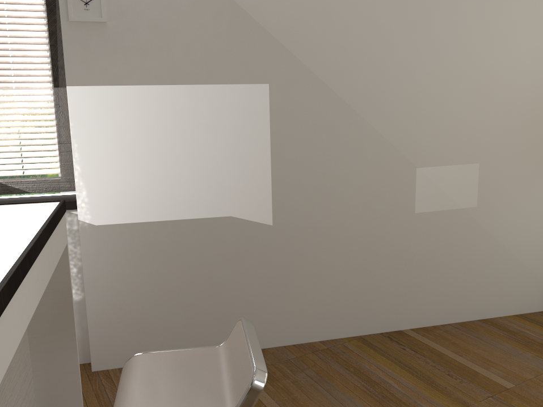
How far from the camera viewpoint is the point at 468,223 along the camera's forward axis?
11.3 feet

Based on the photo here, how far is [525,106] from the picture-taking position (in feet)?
11.0

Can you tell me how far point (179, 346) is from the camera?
307 centimetres

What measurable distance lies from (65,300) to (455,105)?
2.55 m

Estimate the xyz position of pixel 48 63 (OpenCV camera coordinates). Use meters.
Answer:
(-1.27, -0.80, 2.85)

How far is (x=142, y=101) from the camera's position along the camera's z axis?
2735 millimetres

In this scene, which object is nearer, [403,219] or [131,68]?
[131,68]

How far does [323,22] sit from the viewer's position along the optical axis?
291cm

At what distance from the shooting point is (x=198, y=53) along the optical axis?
9.06 feet

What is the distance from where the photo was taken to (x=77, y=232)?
9.48ft

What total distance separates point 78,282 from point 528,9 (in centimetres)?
327

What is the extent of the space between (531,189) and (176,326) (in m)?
2.57

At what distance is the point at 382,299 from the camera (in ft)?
11.1

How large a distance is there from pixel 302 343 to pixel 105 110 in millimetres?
1877

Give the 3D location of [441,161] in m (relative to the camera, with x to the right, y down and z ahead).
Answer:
(1.10, -0.28, 3.28)

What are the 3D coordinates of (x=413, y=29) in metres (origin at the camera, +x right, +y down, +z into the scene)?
(0.86, -1.06, 3.05)

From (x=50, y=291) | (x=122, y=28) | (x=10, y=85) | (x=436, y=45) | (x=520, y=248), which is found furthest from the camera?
(x=520, y=248)

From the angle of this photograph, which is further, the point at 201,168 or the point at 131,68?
the point at 201,168

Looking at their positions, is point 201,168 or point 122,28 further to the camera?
point 201,168

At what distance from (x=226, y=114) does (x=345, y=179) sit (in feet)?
2.77

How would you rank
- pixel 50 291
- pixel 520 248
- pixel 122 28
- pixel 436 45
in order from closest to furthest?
pixel 50 291, pixel 122 28, pixel 436 45, pixel 520 248

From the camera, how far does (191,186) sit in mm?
2896

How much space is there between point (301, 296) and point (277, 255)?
327 mm
